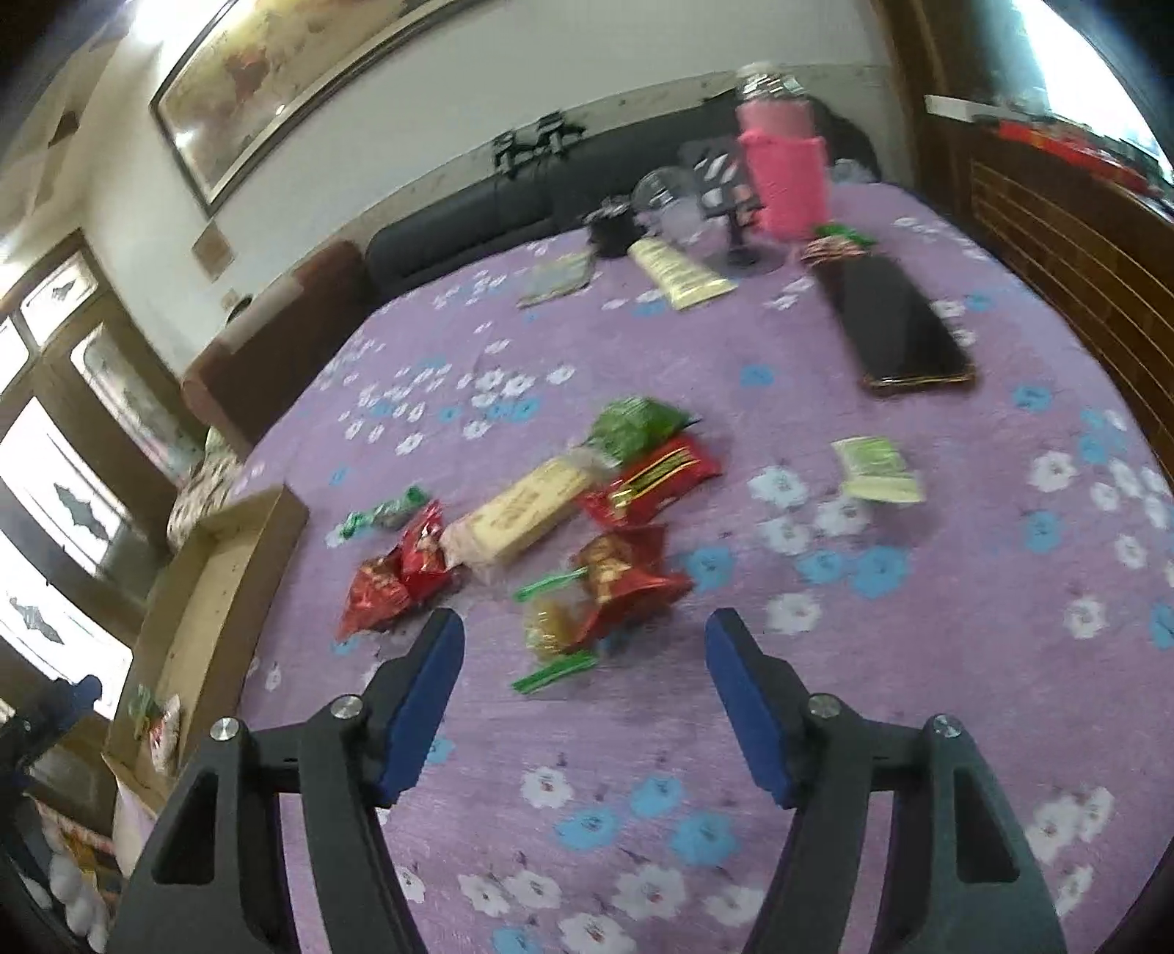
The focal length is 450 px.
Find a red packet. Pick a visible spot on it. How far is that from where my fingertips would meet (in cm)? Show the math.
Where the fingertips would meet: pixel (588, 621), depth ≈ 12.9 cm
Red packet: pixel (679, 465), depth ≈ 21.0 cm
Ahead = object depth - fingertip depth = 21.0 - 12.9 = 8.1 cm
Right of the fingertips ≈ 4.3 cm
Down from the fingertips ≈ -5.1 cm
Total distance = √(ahead² + right² + down²) = √(8.1² + 4.3² + (-5.1)²) = 10.5 cm
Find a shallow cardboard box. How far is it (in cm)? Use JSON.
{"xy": [210, 601], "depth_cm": 31.9}
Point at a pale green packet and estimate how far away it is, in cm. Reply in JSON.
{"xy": [874, 465], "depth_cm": 16.1}
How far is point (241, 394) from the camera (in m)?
1.126
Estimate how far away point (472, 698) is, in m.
0.185
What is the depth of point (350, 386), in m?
0.516
